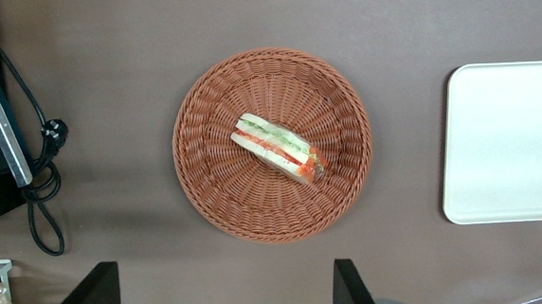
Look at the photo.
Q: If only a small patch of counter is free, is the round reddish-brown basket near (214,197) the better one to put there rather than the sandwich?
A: No.
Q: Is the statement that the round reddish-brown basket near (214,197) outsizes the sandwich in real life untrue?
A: No.
